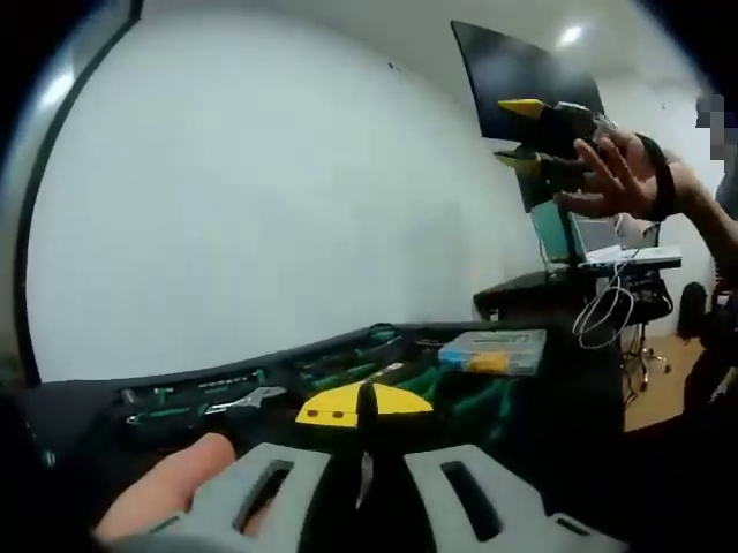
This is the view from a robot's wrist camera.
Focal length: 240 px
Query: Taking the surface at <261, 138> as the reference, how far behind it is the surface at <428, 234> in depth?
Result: 0.440 m
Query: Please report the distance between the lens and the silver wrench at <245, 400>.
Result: 0.214 m
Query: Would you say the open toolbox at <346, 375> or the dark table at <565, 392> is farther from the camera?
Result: the open toolbox
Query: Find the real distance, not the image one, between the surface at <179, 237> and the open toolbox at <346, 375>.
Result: 0.531 m
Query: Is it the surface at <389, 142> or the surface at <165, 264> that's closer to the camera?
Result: the surface at <165, 264>
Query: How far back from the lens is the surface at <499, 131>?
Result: 0.420 m
